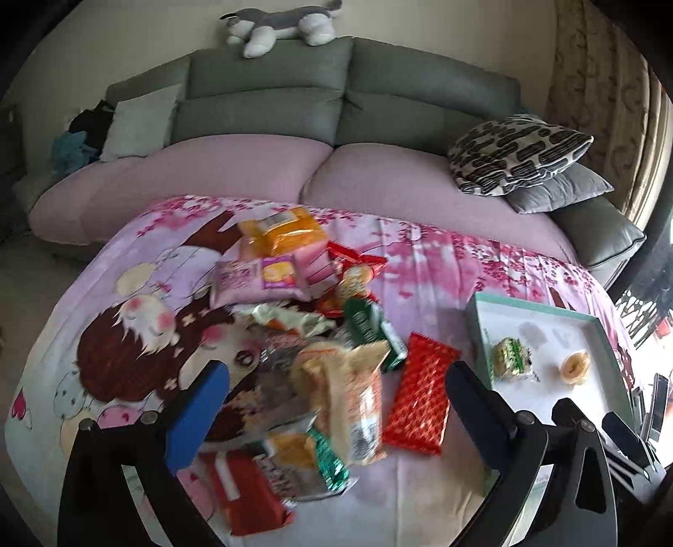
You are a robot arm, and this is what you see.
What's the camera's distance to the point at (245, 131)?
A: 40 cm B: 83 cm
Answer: B
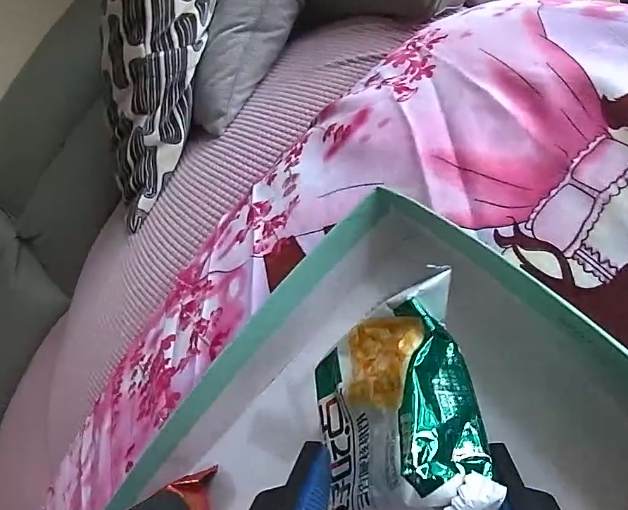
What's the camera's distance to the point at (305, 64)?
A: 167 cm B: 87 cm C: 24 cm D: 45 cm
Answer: D
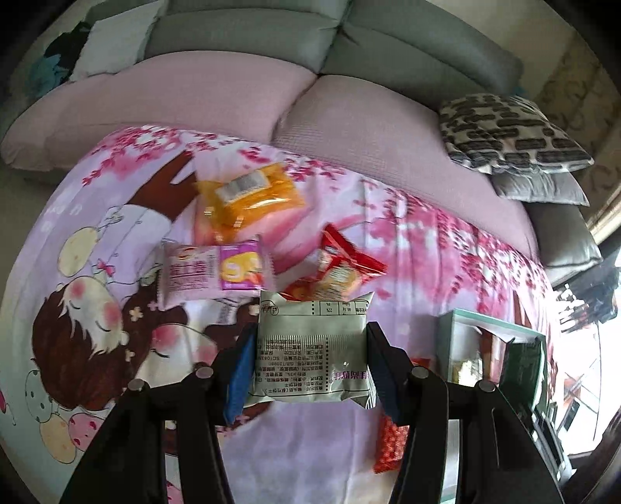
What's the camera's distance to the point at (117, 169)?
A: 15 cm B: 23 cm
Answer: B
